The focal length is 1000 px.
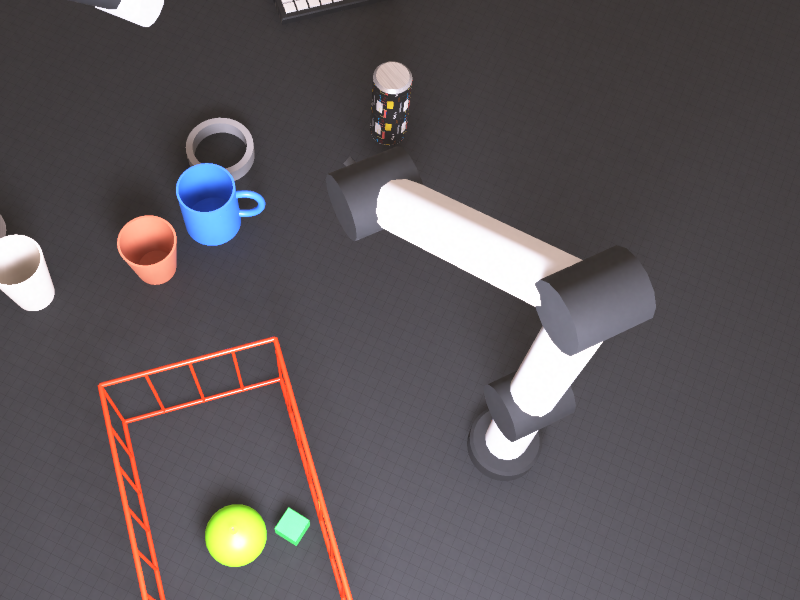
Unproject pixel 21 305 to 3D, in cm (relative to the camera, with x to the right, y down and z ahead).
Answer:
(-49.1, 0.7, 129.8)

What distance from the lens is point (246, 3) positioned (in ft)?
5.062

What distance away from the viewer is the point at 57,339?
51.36 inches

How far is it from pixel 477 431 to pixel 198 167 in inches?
19.77

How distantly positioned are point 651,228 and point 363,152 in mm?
427

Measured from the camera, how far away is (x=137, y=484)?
1.228 meters

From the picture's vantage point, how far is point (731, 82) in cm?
153.8

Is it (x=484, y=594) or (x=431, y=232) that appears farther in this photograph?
(x=484, y=594)

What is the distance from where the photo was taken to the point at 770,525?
49.68 inches

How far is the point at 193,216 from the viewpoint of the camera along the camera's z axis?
4.273 ft

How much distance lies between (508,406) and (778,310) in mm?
529

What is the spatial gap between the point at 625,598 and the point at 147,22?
2.935ft

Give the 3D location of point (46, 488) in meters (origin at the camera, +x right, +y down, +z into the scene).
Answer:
(-0.434, 0.231, 1.226)

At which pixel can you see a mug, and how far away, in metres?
(208, 196), 1.394 metres

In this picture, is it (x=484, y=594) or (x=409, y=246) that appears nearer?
(x=484, y=594)

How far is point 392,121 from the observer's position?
4.575 ft

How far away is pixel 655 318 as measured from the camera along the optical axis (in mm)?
1368

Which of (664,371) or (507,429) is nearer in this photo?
(507,429)
